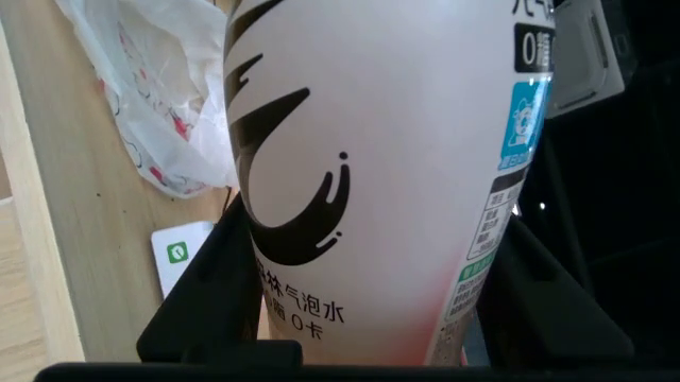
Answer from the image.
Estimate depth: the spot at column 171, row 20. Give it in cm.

45.8cm

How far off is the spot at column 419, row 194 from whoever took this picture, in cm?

6.2cm

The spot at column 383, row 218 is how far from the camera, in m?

0.064m

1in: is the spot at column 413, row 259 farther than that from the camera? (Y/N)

Y

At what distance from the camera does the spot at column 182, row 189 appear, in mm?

397mm

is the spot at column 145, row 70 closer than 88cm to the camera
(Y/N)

Y

